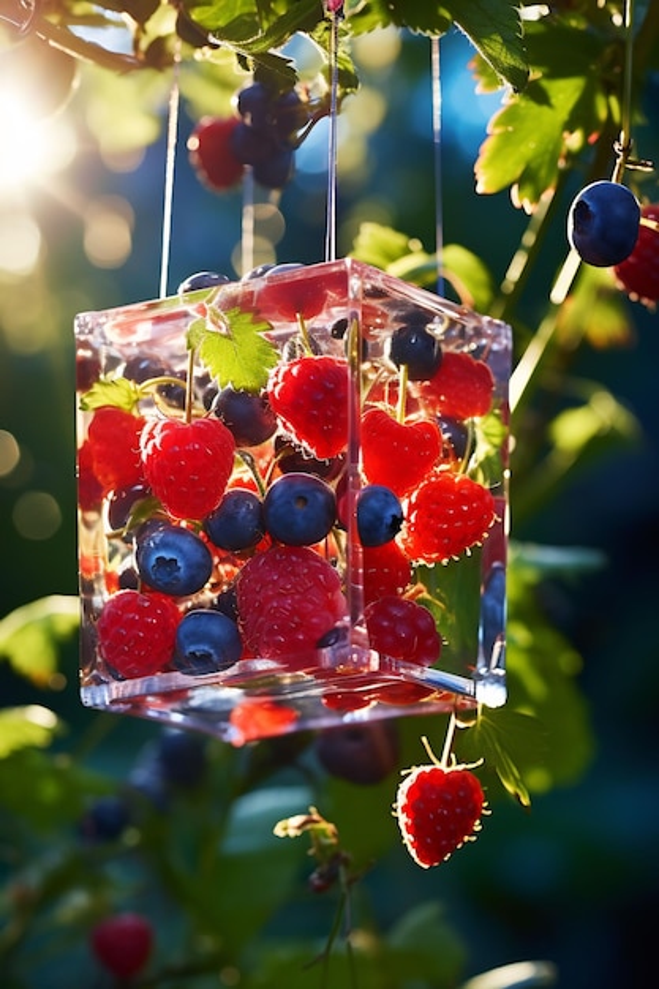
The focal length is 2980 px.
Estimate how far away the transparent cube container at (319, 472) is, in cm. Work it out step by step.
Endpoints: (301, 264), (298, 731)
True size ≈ 9.8 cm
Size in pixels = sqrt((301 - 298)^2 + (731 - 264)^2) = 467 px
Distance from the camera = focal length * true size / size in pixels = 2980 * 9.8 / 467 = 62.5 cm
